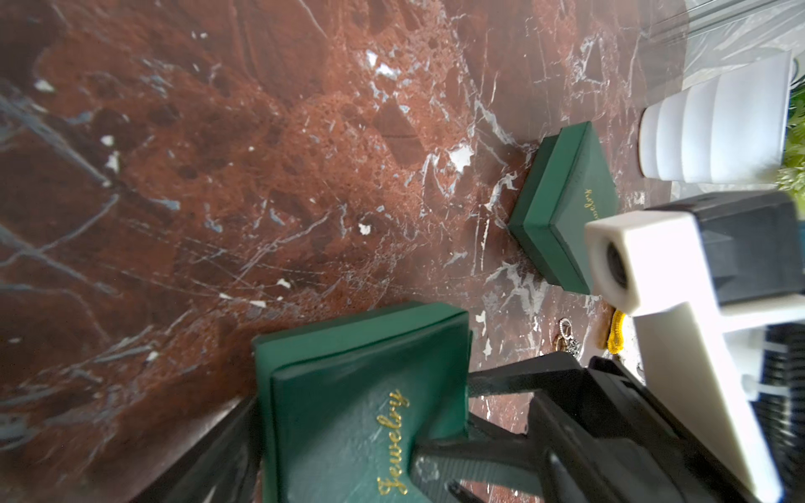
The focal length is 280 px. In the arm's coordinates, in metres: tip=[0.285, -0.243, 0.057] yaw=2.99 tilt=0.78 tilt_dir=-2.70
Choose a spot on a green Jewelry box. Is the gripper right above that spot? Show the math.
Green Jewelry box: pixel (349, 392)
Where the gripper would land: (385, 398)
Error right in the picture ≈ -0.014 m
Error up in the picture ≈ 0.007 m
Picture right, in the arm's axes = (cos(yaw), sin(yaw)) = (cos(2.99), sin(2.99)) = (-0.989, 0.151)
Picture up, in the arm's axes = (-sin(yaw), cos(yaw)) = (-0.151, -0.989)
Move = error right × picture right + error up × picture up = -0.014 × (-0.989, 0.151) + 0.007 × (-0.151, -0.989) = (0.013, -0.009) m
New position = tip + move = (0.285, -0.243) + (0.013, -0.009) = (0.298, -0.252) m
Length of the move = √(0.013² + (-0.009)²) = 0.016 m
Lined up (within 0.02 m)? 0.016 < 0.02, so yes
